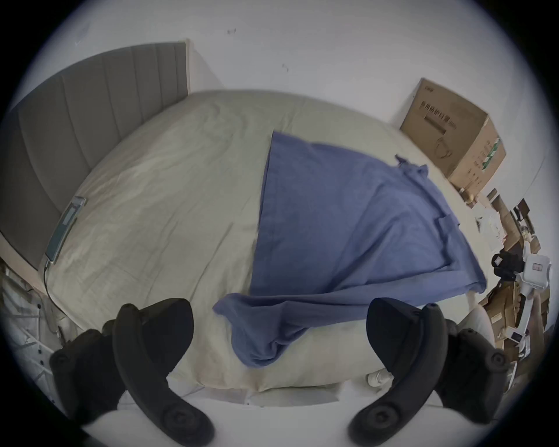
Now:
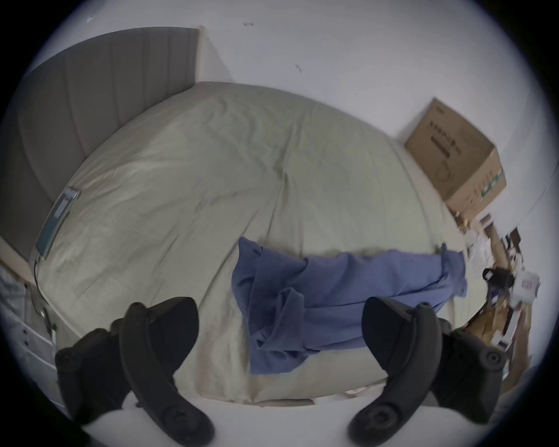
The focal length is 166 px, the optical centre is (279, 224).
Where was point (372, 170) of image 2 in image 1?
[366, 153]
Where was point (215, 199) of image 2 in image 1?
[211, 189]
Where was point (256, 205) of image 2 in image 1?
[250, 190]
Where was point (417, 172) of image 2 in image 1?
[415, 154]
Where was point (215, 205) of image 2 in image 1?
[211, 194]
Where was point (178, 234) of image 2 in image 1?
[177, 222]
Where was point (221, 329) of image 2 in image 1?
[218, 308]
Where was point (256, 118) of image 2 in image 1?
[248, 116]
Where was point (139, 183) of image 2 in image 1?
[141, 184]
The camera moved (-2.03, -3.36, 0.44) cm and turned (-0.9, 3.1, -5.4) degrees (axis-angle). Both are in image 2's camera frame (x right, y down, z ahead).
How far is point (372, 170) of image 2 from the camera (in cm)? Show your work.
Same point in image 1: (366, 153)
Lens distortion: too large to triangulate
Depth ≈ 43.7 cm
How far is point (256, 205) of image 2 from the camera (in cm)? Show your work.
Same point in image 1: (250, 190)
Lens distortion: small
Corrected for the turn = (250, 190) rotated by (0.9, -3.1, 5.4) degrees = (244, 184)
Disparity in y = 184 - 205 = -21 px
Pixels from centre = 184 - 224 = -40 px
Depth = (focal length * move down - pixels from centre * move ahead) / disparity = (166 * (-3.36) - (-40) * 0.44) / (-21) = (-557.76 - (-17.6)) / (-21) = -540.16 / (-21) = 25.7 cm
